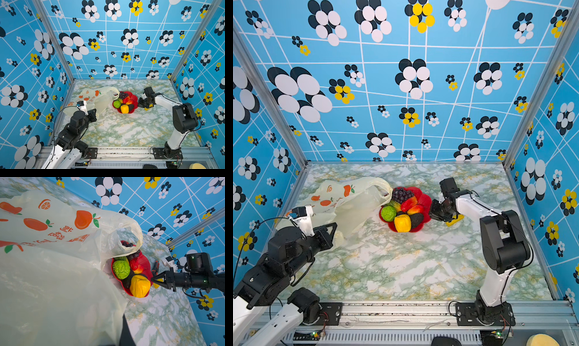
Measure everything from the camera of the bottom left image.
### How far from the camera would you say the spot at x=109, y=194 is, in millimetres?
528 millimetres

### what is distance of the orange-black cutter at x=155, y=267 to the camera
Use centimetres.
58.6 centimetres

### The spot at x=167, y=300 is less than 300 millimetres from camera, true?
no

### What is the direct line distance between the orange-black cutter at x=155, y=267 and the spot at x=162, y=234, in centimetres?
37.3 centimetres

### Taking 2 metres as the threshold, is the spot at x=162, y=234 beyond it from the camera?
no

